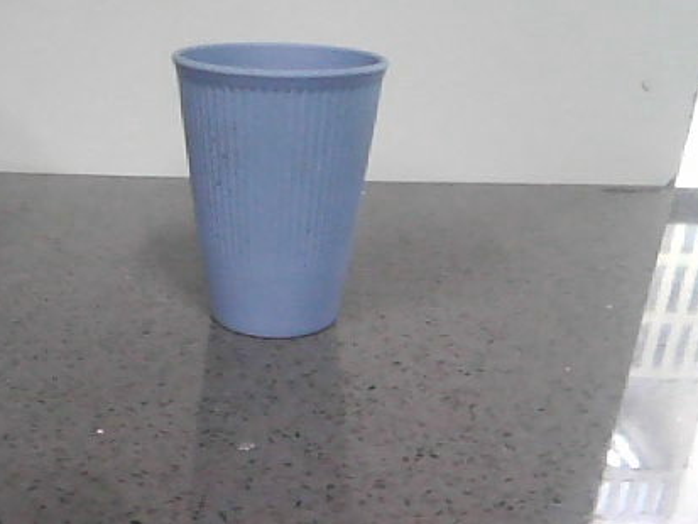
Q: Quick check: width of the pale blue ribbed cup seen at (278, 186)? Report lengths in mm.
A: 67 millimeters, roughly.
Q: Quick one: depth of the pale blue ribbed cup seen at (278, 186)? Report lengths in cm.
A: 29.9 centimeters, roughly.
